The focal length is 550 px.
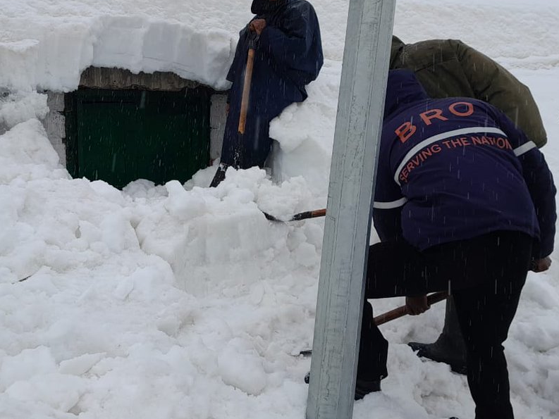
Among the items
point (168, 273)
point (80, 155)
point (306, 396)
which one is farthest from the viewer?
point (80, 155)

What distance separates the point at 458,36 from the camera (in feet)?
23.0

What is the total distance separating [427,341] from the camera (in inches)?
124

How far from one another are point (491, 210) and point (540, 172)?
45cm

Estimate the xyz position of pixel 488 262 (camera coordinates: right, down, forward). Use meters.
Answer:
(0.71, 0.18, 1.95)

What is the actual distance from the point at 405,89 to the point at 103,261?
5.34 ft

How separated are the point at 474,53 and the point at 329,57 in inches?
96.7

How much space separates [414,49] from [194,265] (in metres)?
1.84

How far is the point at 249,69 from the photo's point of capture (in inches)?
170

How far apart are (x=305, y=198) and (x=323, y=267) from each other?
177cm

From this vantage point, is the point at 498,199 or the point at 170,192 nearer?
the point at 498,199

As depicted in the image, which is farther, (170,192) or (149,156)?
(149,156)

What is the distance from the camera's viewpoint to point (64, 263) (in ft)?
8.38

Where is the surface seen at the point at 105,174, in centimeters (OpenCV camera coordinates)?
(-157, -32, 483)

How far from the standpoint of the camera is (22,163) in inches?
136

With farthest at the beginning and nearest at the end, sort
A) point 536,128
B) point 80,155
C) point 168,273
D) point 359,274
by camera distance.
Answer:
point 80,155 > point 536,128 > point 168,273 > point 359,274

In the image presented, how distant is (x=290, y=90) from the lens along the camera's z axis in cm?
444

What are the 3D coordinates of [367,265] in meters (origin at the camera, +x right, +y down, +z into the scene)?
(0.32, 0.20, 2.05)

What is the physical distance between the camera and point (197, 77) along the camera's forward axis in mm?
4774

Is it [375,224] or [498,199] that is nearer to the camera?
[498,199]

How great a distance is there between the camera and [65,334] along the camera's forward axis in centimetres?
205

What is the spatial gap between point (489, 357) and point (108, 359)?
4.58 ft

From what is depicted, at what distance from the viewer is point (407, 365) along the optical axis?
2782mm
